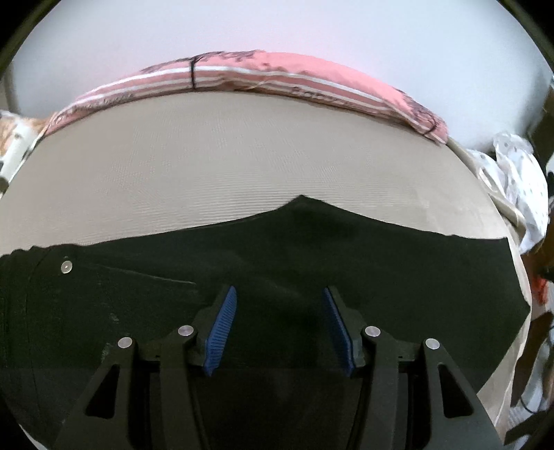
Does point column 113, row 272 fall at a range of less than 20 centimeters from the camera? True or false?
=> true
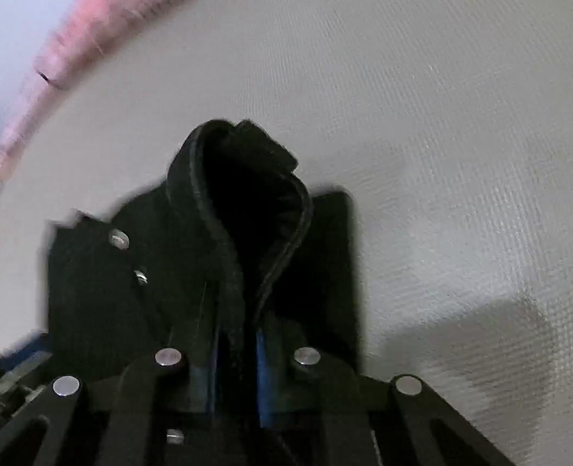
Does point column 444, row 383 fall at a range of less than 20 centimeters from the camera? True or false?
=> true
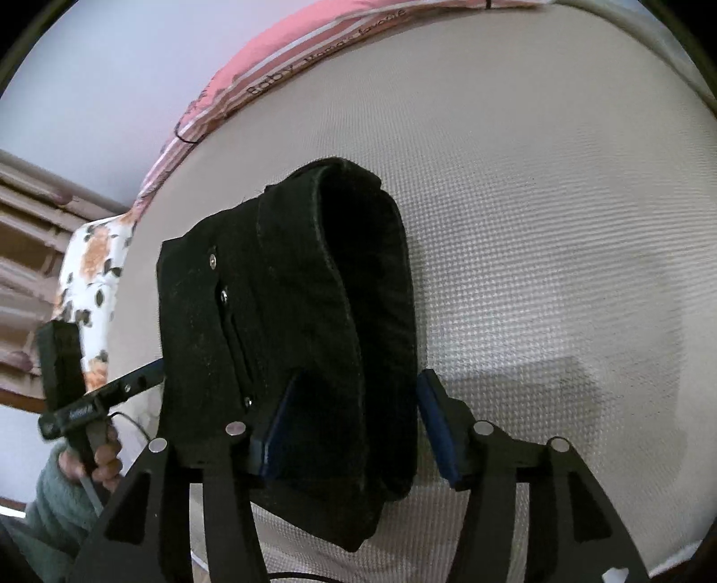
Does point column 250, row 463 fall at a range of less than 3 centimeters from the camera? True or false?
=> false
